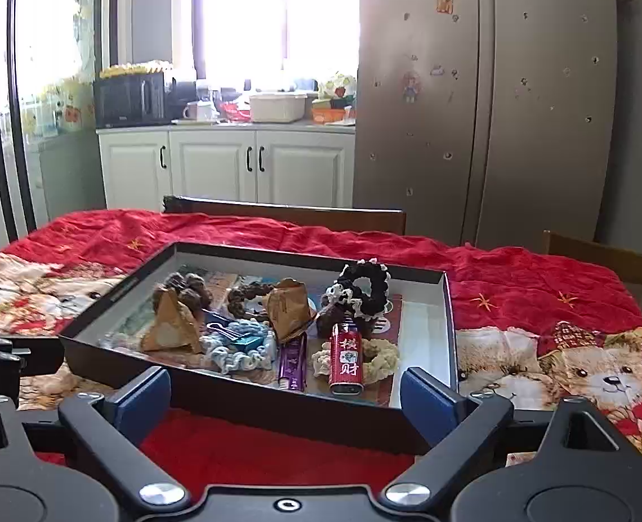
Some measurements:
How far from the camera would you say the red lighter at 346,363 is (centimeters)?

about 29.9 centimeters

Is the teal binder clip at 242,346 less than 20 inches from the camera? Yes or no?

yes

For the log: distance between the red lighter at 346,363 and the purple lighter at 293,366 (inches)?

about 1.9 inches

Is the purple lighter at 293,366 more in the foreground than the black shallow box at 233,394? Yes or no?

no

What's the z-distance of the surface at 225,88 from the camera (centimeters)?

about 202.5 centimeters

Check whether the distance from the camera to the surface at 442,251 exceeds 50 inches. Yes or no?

no

